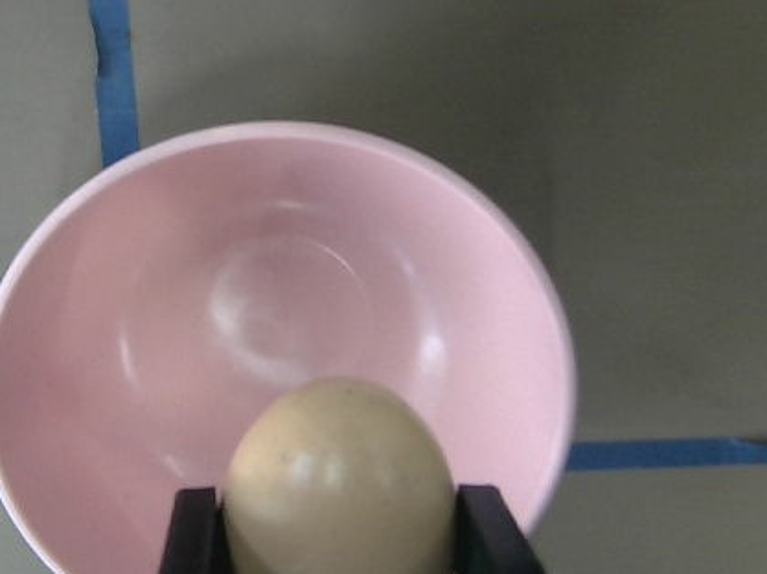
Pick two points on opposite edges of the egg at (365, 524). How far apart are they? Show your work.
Physical span ≈ 3.9 cm
Opposite edges: (227, 524), (453, 524)
Span in the image = 453 − 227 = 226 px
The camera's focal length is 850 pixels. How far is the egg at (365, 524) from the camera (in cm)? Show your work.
Distance from the camera = focal length × physical span ÷ span in the image = 850 × 3.9 ÷ 226 = 14.7 cm
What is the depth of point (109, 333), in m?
0.233
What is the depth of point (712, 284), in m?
0.243
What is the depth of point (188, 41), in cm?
22.3
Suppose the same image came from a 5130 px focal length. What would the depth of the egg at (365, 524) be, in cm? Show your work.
Distance from the camera = focal length × physical span ÷ span in the image = 5130 × 3.9 ÷ 226 = 88.5 cm
